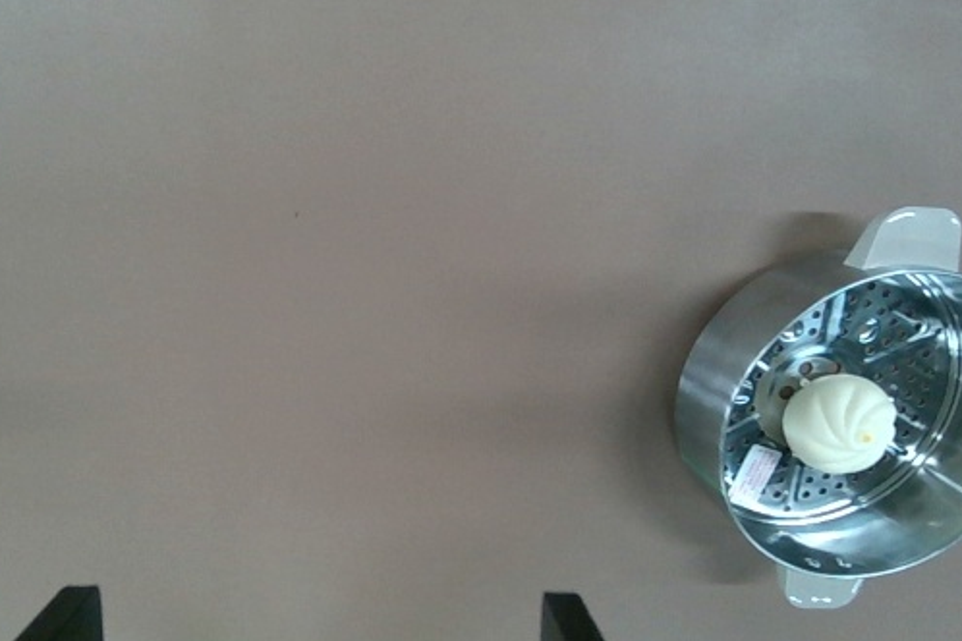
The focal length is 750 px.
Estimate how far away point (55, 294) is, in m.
0.540
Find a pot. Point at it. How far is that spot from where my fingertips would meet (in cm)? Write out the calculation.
Where the fingertips would meet: at (328, 609), depth ≈ 16.4 cm
Pot: at (885, 313), depth ≈ 57.7 cm
Ahead = object depth - fingertip depth = 57.7 - 16.4 = 41.3 cm
Right of the fingertips ≈ 40.6 cm
Down from the fingertips ≈ -7.8 cm
Distance = √(ahead² + right² + down²) = √(41.3² + 40.6² + (-7.8)²) = 58.4 cm
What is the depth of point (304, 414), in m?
0.578
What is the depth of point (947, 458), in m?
0.597
